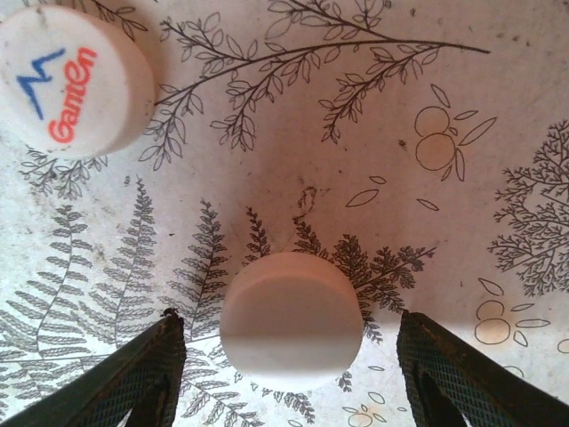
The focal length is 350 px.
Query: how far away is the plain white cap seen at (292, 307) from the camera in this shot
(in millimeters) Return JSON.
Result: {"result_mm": 91}
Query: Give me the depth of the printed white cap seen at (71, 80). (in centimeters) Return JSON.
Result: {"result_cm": 7.3}
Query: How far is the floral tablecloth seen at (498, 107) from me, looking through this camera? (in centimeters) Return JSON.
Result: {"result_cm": 8.6}
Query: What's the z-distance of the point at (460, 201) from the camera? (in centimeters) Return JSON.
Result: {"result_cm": 9.3}
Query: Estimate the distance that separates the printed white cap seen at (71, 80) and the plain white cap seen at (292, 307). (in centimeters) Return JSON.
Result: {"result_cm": 7.3}
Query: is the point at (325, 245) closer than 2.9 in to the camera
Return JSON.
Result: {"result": false}
